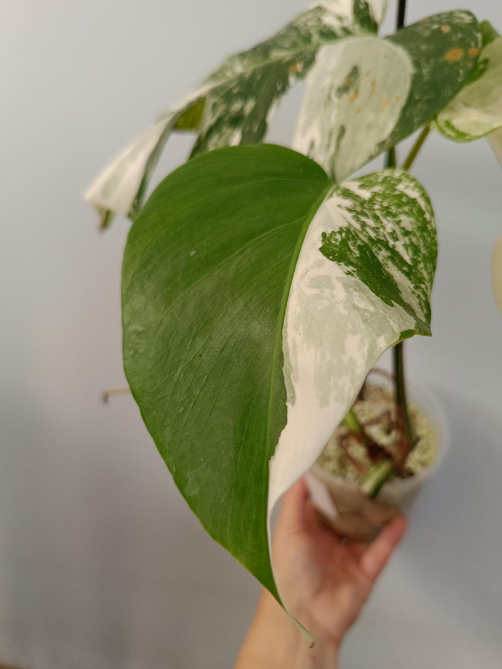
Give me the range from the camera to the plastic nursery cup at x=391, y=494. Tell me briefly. Along the camera's viewing axis, the plastic nursery cup at x=391, y=494 is 438 mm out.
